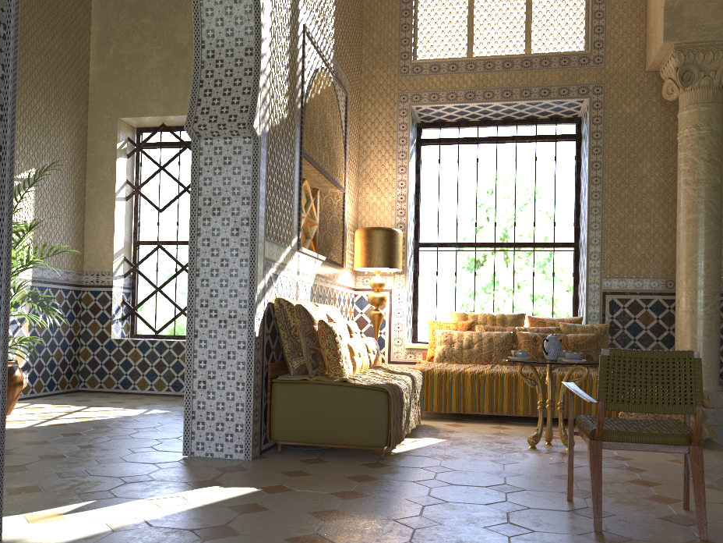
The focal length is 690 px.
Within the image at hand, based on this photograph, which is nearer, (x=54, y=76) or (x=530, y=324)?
(x=530, y=324)

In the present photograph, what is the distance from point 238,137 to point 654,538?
4910 mm

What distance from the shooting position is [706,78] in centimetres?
990

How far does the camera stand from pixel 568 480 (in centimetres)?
527

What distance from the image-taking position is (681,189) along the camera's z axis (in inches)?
393

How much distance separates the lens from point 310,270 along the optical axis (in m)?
8.66

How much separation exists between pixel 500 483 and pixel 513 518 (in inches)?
43.2

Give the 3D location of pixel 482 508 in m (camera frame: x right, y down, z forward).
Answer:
(0.89, 1.73, 4.97)

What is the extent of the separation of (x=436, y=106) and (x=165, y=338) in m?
6.40

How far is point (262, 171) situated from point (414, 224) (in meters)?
5.71

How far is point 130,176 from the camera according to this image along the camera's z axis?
13010 mm

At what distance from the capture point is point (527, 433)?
873cm

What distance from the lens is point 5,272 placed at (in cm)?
319

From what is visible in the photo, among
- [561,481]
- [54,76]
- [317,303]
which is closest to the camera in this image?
[561,481]

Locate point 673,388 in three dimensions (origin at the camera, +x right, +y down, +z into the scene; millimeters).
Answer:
(2035, 766, 4498)

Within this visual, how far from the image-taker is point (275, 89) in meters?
7.26

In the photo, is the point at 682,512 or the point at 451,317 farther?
the point at 451,317

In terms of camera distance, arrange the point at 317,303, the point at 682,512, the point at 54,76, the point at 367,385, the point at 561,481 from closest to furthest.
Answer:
the point at 682,512, the point at 561,481, the point at 367,385, the point at 317,303, the point at 54,76

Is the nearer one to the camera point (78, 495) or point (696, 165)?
point (78, 495)

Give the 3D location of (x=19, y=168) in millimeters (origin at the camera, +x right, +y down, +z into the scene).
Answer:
(-5377, -1605, 10855)

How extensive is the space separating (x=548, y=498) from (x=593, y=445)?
85cm

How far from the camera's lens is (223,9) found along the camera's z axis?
6.81 metres

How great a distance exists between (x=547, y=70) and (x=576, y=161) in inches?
65.3
